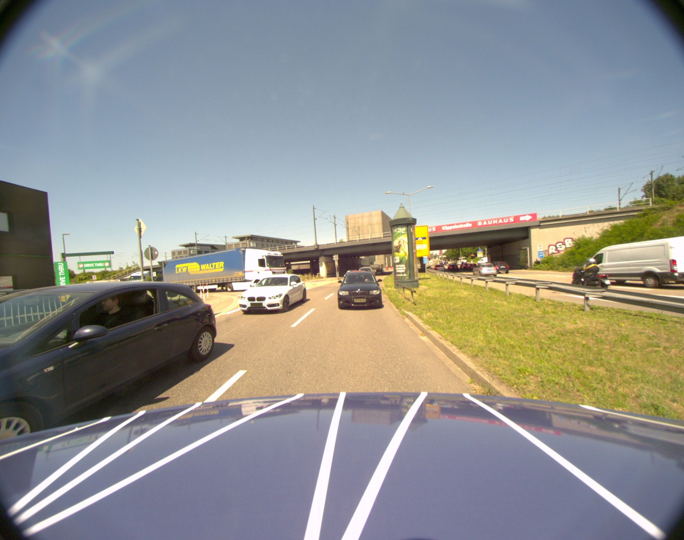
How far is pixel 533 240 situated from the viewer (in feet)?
108

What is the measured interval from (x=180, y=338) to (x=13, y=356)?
65.3 inches

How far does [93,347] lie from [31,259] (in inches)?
753

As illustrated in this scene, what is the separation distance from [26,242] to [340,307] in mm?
18596

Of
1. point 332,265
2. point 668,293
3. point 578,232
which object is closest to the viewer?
point 668,293

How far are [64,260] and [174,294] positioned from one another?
1440 centimetres

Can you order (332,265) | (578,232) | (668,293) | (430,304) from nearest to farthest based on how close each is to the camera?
1. (430,304)
2. (668,293)
3. (578,232)
4. (332,265)

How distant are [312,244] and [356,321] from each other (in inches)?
1749

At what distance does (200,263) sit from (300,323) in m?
22.6

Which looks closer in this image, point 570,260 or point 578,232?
point 570,260

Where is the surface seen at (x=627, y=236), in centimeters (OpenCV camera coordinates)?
(2933, -377, 2481)

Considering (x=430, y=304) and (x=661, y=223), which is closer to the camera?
(x=430, y=304)

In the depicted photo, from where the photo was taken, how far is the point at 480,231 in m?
35.9

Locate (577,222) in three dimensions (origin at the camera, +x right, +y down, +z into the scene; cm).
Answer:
(3002, -635, 3076)

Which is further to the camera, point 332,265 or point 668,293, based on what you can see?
point 332,265

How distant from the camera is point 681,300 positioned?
30.6 ft

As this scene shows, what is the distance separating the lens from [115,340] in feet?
9.89

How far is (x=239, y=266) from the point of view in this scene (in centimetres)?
2258

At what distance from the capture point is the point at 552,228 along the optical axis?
105 feet

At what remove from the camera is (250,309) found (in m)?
8.74

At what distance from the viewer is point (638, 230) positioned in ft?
80.1

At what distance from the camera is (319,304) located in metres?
11.7

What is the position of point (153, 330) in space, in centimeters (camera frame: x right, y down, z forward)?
(-258, 79, 326)
